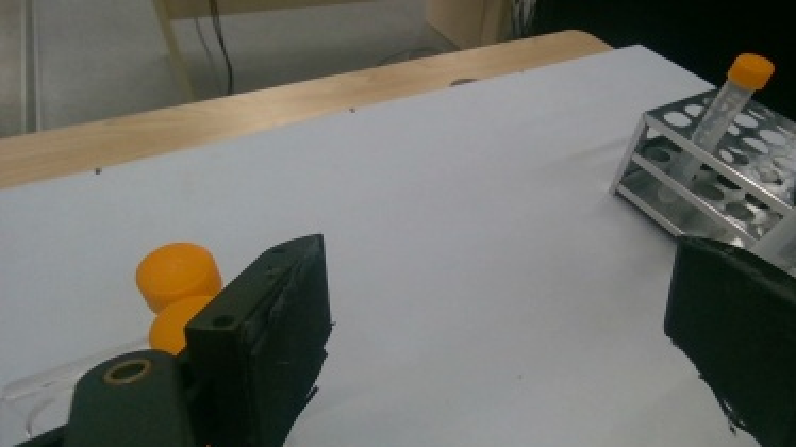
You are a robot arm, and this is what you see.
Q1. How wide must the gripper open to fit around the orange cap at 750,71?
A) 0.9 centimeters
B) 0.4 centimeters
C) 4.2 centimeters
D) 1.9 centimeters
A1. D

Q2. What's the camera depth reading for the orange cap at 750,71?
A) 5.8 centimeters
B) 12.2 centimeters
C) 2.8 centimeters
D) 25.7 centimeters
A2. D

